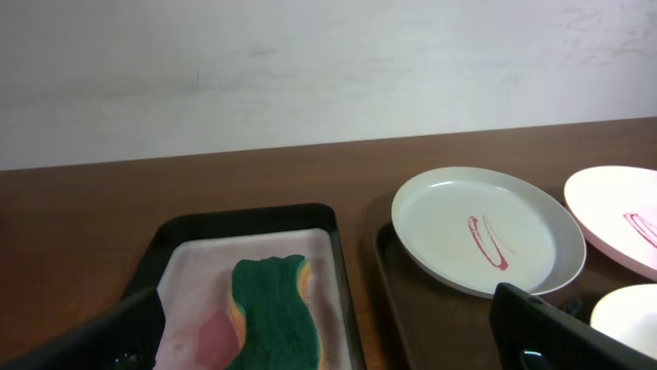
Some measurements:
**how far in front of the tool tip is the sponge at [270, 312], along the approach**
117 millimeters

**how far in front of the tool tip is the small black-rimmed tray at [201, 243], along the approach**
237 millimeters

**Gripper needs to go left or right to reach the sponge at [270, 312]?**
left

**Where is the sponge at [270, 312] vertically relative to where my hand is pointing, in the wrist camera image?**
down by 130 millimeters

**How far laterally do the gripper fingers have to travel to be aligned with the small black-rimmed tray at [201, 243]?**
left by 144 millimeters

